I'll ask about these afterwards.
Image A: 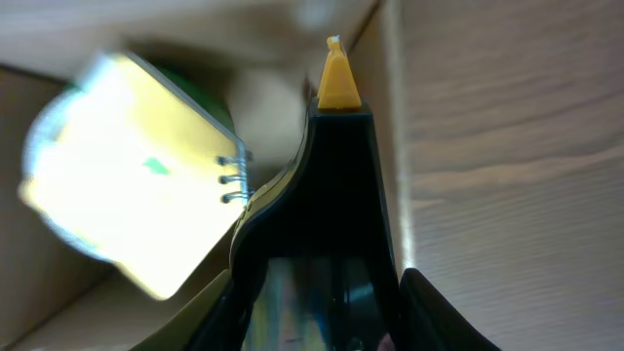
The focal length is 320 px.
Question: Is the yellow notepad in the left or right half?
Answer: Left.

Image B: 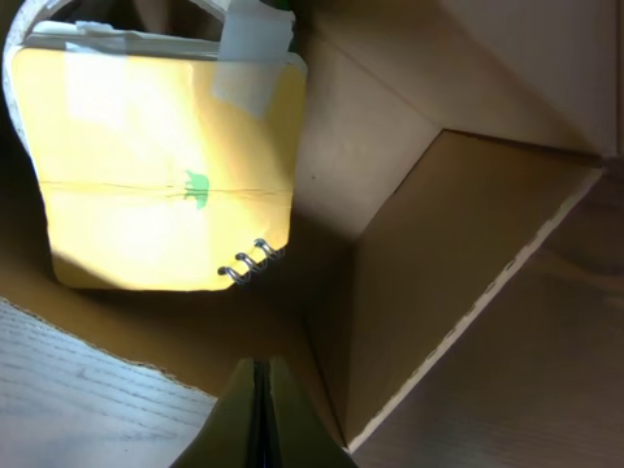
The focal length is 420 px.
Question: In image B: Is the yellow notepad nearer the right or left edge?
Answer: Left.

